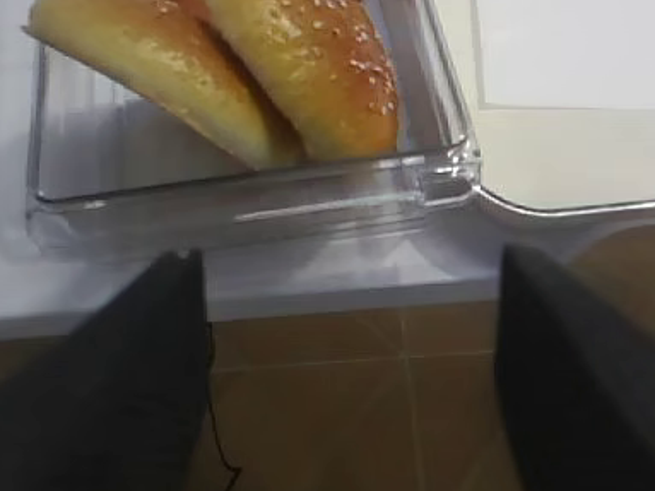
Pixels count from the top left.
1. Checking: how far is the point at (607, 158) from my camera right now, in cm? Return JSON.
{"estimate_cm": 30.3}
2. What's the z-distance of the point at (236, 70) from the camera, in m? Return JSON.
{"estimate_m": 0.237}
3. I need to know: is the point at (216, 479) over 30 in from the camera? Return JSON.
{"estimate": true}
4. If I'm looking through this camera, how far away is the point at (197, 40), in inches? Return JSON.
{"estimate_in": 9.2}
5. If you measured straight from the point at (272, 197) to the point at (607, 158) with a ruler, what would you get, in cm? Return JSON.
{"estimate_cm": 13.1}
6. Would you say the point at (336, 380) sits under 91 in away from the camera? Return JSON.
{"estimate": true}
